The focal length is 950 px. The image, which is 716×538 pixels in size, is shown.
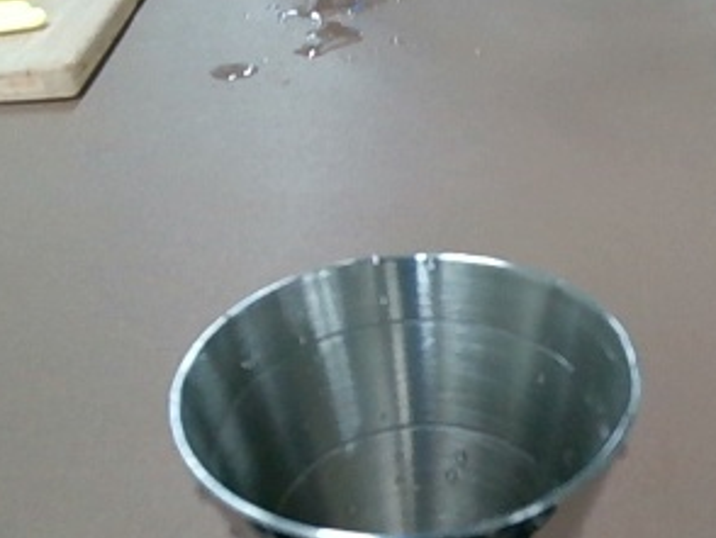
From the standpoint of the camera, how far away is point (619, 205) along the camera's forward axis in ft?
1.287

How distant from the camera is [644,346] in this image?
303 mm

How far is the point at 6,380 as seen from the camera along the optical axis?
31.7cm

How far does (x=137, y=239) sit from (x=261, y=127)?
122mm

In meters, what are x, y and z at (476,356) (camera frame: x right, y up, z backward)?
(0.015, -0.011, -0.121)

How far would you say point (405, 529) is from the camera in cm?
12.6

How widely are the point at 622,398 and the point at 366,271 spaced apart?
38 mm

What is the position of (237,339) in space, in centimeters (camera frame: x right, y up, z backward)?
(-1.4, -0.8, -11.3)

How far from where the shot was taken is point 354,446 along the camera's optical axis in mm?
122

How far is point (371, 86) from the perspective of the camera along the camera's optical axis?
53.7cm

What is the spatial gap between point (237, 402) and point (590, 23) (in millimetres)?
576

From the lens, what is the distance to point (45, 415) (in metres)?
0.300

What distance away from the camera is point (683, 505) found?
24.0 cm

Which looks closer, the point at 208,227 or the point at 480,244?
the point at 480,244

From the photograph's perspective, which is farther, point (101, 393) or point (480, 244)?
point (480, 244)

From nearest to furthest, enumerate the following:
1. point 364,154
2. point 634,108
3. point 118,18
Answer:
point 364,154, point 634,108, point 118,18

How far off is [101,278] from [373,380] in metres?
0.265

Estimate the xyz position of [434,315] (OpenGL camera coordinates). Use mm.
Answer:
(10, -6, -122)

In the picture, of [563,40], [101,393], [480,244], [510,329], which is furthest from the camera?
[563,40]

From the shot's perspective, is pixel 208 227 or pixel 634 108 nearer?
pixel 208 227

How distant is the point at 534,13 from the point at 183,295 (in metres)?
0.399

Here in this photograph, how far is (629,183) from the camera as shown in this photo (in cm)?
41.1

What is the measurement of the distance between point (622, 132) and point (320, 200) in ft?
0.522
